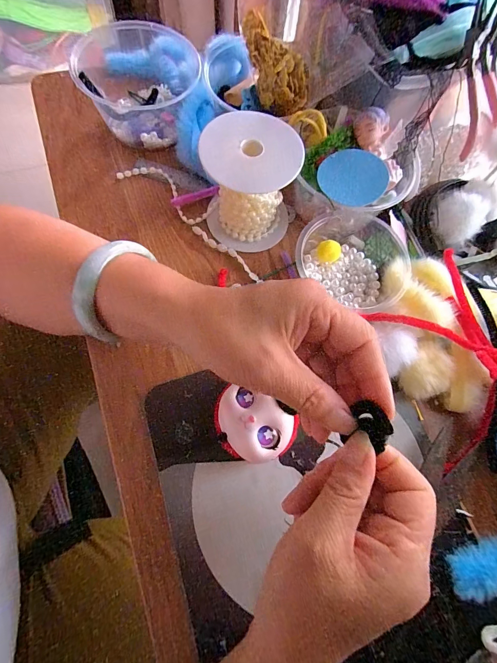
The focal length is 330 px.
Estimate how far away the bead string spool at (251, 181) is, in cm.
29.0
